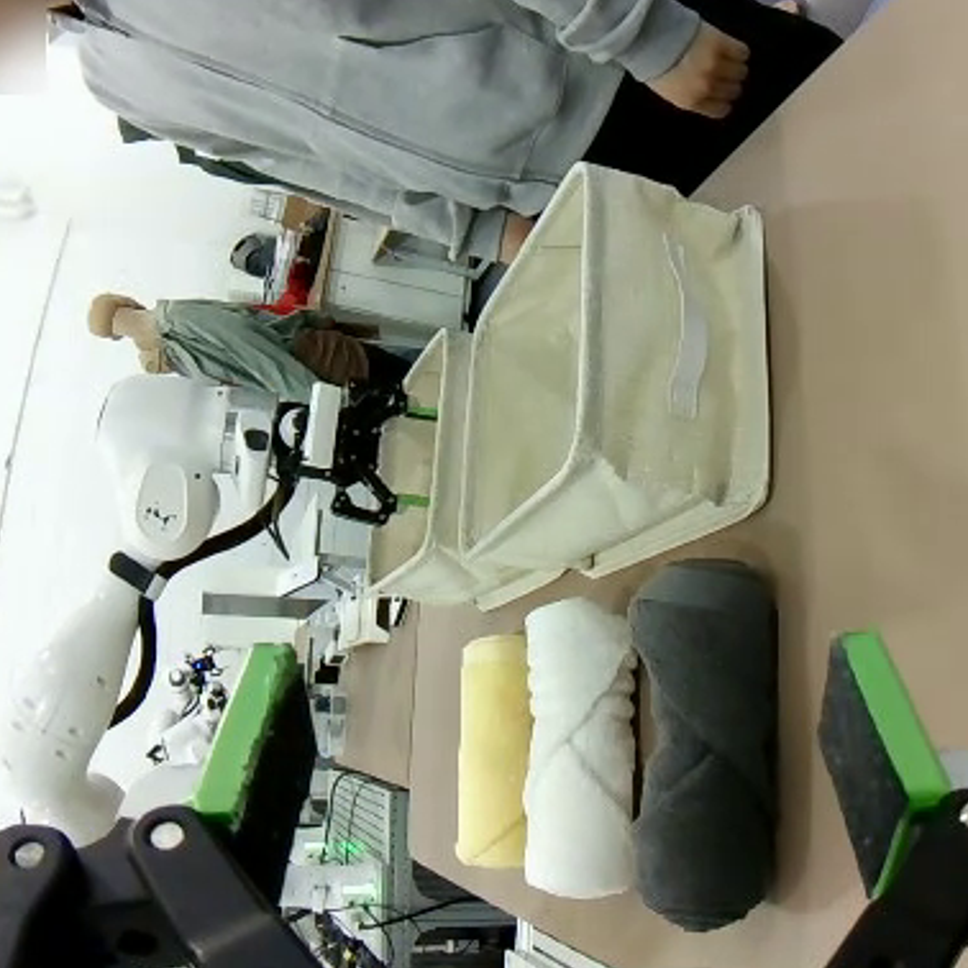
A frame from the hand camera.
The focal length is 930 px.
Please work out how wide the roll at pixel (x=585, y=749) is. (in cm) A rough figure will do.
It measures about 7 cm.
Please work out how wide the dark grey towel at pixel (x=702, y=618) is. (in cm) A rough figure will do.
It measures about 7 cm.
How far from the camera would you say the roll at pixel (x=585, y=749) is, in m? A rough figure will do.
Approximately 0.62 m.
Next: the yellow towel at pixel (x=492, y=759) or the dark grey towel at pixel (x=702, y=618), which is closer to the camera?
The dark grey towel sits closer.
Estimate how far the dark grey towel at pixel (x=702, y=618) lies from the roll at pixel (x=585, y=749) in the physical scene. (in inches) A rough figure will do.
About 7 in apart.
